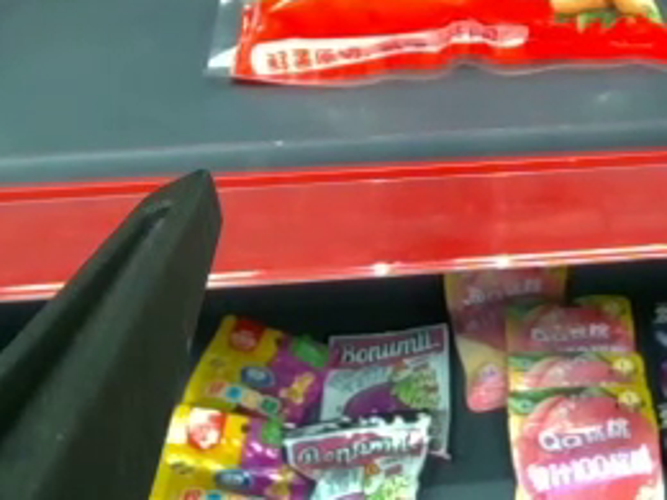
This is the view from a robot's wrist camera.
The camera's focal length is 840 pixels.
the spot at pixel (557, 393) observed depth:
655 millimetres
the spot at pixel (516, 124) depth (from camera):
298 millimetres
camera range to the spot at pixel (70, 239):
312 millimetres
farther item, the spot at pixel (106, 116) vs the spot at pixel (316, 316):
the spot at pixel (316, 316)
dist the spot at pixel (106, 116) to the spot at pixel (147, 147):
28 millimetres
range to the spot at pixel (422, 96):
316 millimetres
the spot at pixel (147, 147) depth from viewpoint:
311 millimetres
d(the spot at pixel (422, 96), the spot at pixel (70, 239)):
133 millimetres
